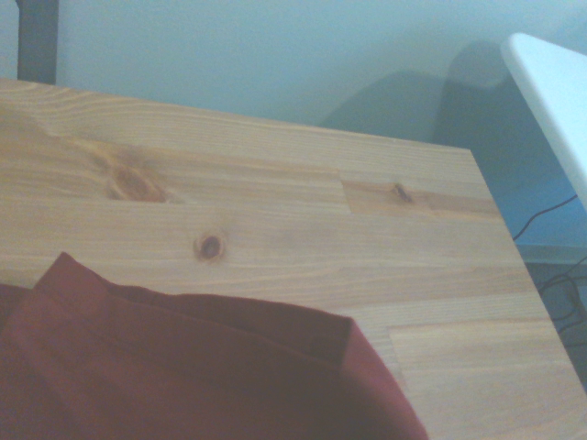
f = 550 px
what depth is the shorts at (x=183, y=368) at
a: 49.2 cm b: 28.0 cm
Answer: b
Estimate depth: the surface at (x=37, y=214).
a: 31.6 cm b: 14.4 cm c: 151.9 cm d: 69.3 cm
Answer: a
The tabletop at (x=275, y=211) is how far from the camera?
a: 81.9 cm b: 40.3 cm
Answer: b
